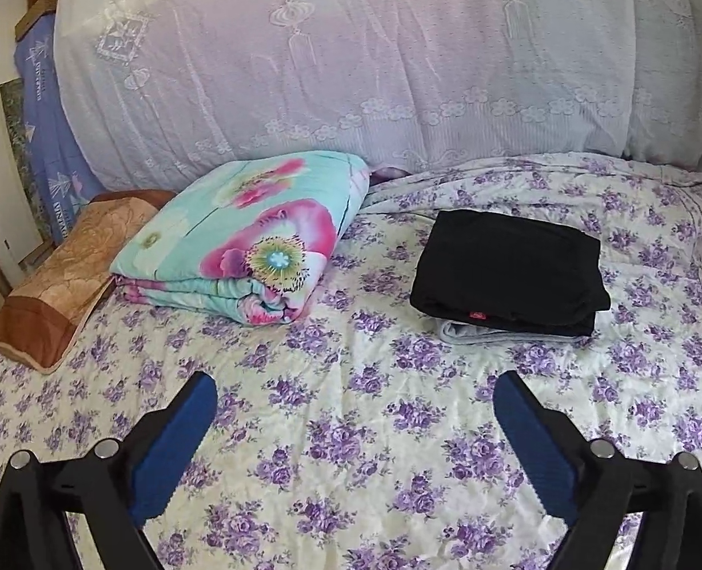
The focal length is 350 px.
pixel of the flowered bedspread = (371, 452)
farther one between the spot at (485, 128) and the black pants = The spot at (485, 128).
